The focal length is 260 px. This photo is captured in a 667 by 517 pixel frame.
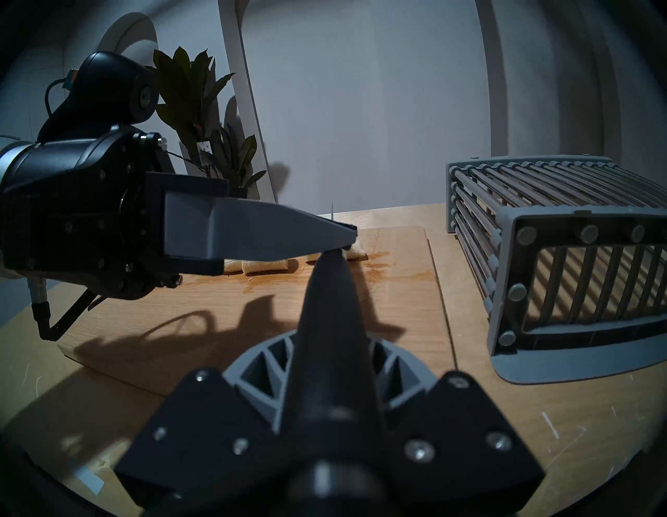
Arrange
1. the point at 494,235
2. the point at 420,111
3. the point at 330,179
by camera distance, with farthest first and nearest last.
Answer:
the point at 330,179 > the point at 420,111 > the point at 494,235

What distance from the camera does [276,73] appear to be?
4.560 feet

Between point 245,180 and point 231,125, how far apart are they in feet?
1.05

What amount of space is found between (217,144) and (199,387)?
1.57 m

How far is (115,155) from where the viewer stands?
8.6 cm

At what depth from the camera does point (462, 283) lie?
219 mm

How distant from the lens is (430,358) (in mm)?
131

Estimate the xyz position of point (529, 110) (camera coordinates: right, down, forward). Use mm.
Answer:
(1087, -812, 1157)

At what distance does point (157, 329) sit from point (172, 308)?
3.0 cm

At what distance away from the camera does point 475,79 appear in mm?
1031

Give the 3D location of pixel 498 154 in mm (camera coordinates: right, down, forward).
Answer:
(943, -588, 1304)

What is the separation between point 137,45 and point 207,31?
868 millimetres

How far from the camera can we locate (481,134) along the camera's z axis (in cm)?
113.4

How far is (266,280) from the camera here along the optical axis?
251 millimetres

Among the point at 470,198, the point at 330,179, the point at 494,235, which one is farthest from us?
the point at 330,179

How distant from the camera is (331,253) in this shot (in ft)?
0.39

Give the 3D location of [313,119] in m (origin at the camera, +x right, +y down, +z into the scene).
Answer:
(-0.099, -0.833, 1.463)

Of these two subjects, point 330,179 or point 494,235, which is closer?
point 494,235

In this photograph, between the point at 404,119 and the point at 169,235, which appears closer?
the point at 169,235

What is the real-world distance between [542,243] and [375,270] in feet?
0.45

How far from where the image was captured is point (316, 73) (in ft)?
4.41

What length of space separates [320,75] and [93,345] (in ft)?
5.31
